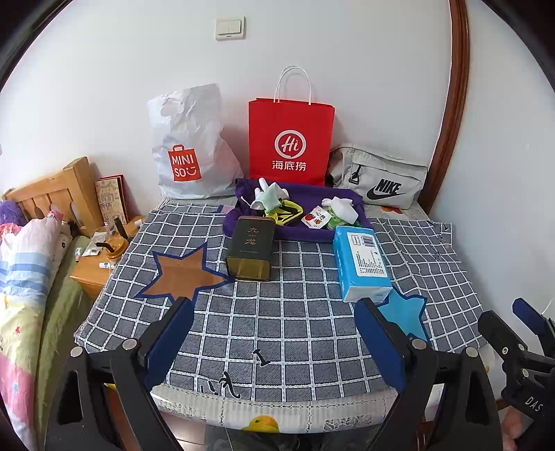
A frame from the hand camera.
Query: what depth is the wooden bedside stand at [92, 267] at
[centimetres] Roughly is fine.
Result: 57cm.
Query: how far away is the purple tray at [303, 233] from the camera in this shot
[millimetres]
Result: 466mm.
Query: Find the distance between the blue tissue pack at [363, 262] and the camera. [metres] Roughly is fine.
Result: 0.37m.
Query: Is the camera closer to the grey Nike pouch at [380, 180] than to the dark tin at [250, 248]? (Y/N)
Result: N.
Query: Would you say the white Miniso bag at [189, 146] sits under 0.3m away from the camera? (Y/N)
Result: N.
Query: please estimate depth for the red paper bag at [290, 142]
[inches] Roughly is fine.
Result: 21in.
